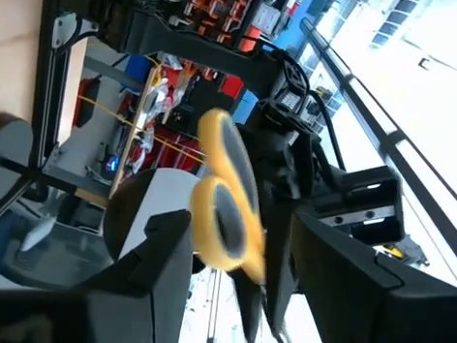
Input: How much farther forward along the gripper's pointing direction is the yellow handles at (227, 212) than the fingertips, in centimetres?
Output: Approximately 3.6 cm
